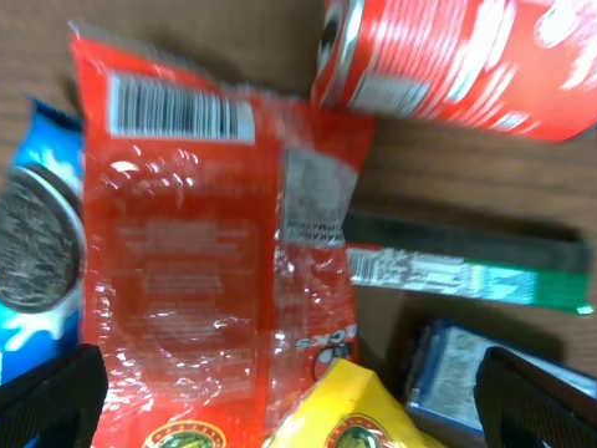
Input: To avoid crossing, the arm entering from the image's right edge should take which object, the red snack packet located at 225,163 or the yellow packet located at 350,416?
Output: the yellow packet
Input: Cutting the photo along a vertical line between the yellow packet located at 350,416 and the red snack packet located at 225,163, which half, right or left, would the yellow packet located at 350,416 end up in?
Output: right
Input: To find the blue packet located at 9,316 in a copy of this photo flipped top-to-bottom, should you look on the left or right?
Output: left
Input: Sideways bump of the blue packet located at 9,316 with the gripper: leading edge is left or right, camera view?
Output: left
